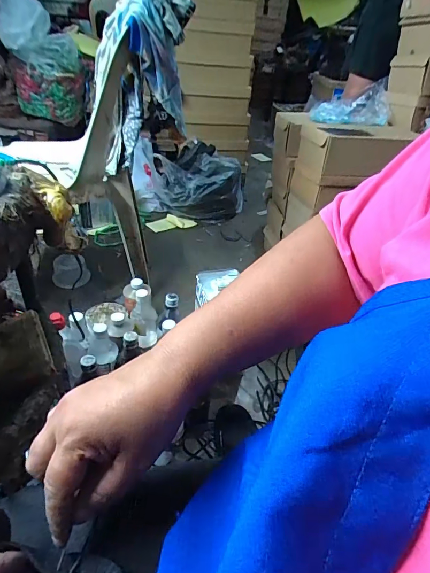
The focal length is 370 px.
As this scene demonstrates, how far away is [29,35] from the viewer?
1.34 meters

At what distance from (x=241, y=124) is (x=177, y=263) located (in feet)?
2.71

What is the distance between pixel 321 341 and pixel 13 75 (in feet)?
5.87

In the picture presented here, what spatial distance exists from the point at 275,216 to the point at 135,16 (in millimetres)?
784

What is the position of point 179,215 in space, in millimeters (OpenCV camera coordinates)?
(-151, -300, 1578)

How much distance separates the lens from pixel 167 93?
81.6cm

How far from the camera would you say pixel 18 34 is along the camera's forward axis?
1.31 meters

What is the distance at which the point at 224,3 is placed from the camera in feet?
4.98

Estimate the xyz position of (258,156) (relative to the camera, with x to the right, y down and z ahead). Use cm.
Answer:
(27.6, -82.6, 236.3)

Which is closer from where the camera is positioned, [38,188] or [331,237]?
[331,237]

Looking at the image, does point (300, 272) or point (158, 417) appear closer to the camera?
point (158, 417)

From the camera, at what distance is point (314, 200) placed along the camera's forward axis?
104.6cm

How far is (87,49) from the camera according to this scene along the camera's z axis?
1488mm

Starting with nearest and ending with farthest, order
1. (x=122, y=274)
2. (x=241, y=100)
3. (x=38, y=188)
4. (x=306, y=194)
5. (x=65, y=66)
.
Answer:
(x=38, y=188)
(x=306, y=194)
(x=122, y=274)
(x=65, y=66)
(x=241, y=100)

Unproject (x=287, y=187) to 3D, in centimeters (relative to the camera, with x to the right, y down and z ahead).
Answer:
(23.1, -31.5, 118.8)

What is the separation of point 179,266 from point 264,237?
1.134 feet

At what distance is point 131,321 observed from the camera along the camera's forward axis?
2.958 feet

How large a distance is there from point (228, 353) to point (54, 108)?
1.61 m

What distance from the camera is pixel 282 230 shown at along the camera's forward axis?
1.25m

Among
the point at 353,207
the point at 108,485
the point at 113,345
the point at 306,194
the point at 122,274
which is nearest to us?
the point at 108,485

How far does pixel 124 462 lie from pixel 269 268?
0.571 feet

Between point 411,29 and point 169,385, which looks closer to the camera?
point 169,385

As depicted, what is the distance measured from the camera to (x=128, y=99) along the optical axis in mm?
858
